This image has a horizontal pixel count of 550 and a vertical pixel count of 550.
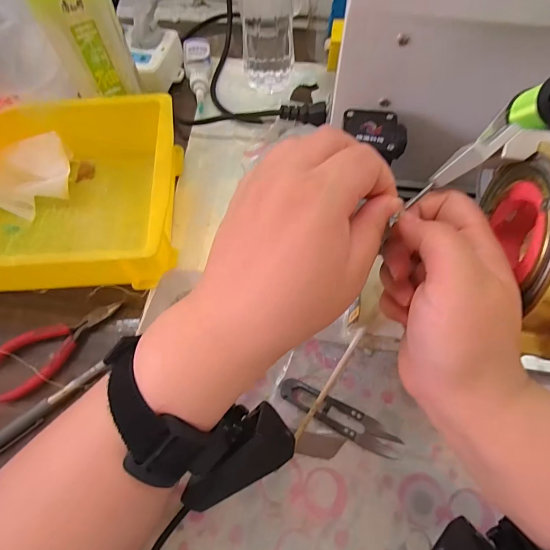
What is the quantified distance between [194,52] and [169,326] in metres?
0.409

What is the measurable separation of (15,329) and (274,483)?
0.899 feet

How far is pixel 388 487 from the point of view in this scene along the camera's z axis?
0.925ft

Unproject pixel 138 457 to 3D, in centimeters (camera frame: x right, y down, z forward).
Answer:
(-6.4, 8.5, 17.3)

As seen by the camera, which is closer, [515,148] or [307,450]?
[515,148]

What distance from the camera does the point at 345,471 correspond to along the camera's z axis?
11.29 inches

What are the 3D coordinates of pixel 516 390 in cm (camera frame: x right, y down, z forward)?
(11.0, 5.3, 16.9)

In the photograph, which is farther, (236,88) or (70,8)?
(236,88)

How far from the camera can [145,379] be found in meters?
0.176

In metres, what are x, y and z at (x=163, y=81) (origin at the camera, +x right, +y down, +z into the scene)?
(-0.132, -0.229, 0.437)

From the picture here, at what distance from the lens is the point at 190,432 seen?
0.180 meters

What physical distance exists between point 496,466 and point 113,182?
1.329 feet

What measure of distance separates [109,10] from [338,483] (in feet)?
1.422

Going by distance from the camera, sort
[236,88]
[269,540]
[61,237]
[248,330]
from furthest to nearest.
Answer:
[236,88], [61,237], [269,540], [248,330]

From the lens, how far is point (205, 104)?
443 mm

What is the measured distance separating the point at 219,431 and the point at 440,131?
0.282m

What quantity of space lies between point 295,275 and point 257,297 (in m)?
0.020

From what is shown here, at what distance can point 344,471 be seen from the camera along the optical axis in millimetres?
287

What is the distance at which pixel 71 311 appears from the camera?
353 millimetres

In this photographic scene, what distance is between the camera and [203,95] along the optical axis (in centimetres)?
44.4

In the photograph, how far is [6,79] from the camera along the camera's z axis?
334mm

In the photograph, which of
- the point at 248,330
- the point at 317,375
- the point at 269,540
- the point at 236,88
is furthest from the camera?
the point at 236,88

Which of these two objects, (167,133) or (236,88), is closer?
(167,133)
